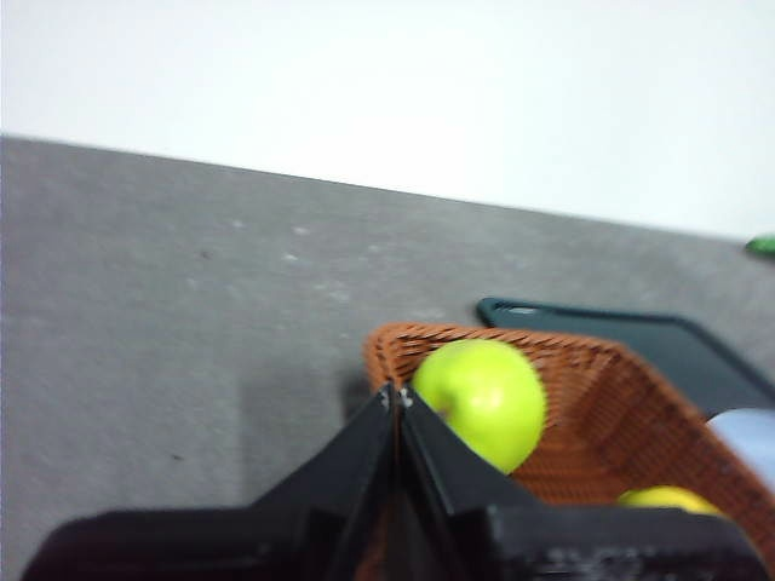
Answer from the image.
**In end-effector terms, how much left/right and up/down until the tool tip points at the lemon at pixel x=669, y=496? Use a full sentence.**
The gripper is lined up with the lemon at pixel x=669, y=496 once it moves 12.6 centimetres right and 10.8 centimetres down.

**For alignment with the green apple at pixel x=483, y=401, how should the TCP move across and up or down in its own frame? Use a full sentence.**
Aligning the claw with the green apple at pixel x=483, y=401 in gripper coordinates takes 4.2 centimetres right and 7.2 centimetres down.

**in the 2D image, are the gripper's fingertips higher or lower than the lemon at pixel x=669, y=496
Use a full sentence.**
The gripper's fingertips are higher in the 2D image.

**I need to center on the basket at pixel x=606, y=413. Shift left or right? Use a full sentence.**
To center on the basket at pixel x=606, y=413, the arm must translate right.

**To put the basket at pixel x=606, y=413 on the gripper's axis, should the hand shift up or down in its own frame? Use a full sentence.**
In gripper coordinates, pointing straight at the basket at pixel x=606, y=413 requires the gripper to move down.

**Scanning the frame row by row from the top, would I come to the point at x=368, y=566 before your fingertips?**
No.

